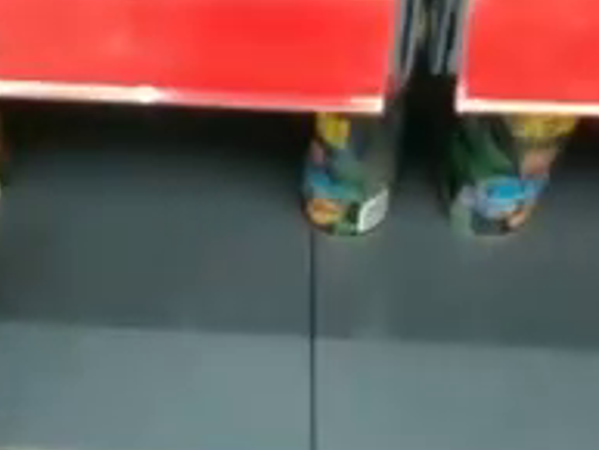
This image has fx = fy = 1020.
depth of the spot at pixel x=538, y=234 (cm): 66
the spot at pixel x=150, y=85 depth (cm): 32
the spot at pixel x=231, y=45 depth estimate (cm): 31
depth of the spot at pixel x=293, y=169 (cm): 68
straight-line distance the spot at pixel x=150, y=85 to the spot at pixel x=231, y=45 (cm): 3
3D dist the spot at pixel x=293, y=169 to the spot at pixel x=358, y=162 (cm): 9
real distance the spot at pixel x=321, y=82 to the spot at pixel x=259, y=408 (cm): 30
